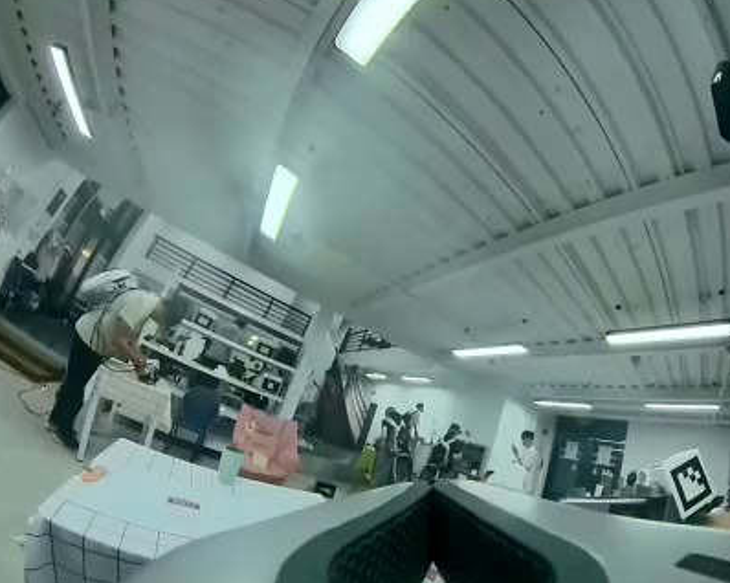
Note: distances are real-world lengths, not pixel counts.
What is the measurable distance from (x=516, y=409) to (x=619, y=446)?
2.160m

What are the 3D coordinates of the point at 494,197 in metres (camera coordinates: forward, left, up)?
(1.989, -0.949, 0.758)

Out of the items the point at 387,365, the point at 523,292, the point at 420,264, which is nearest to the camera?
the point at 523,292

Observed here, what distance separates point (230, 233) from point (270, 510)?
4.279 m

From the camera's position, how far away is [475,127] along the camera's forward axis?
162.2cm

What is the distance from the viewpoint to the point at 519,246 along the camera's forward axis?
6.702ft

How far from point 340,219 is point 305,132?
39.10 inches

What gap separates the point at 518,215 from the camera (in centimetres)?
201.5

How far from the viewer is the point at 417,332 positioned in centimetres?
495.1

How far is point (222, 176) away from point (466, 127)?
2642 mm

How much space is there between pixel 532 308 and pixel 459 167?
76.38 inches

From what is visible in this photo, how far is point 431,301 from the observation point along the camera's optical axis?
148.16 inches

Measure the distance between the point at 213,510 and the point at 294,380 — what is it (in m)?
3.395

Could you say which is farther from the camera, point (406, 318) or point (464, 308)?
point (406, 318)

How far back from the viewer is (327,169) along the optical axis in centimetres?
249.3

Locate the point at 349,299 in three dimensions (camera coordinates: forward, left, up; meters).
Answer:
(4.848, 0.268, -0.136)

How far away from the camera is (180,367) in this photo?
11.851 feet

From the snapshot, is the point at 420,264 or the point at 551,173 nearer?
the point at 551,173

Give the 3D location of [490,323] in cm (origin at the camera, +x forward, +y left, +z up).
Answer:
(361.0, -174.1, -40.8)

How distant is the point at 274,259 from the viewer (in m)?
4.532

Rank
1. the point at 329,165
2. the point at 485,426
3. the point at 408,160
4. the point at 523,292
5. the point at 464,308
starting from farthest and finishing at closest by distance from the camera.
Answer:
1. the point at 485,426
2. the point at 464,308
3. the point at 523,292
4. the point at 329,165
5. the point at 408,160

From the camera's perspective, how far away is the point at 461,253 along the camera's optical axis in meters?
2.709

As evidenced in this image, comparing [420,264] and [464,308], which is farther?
[464,308]
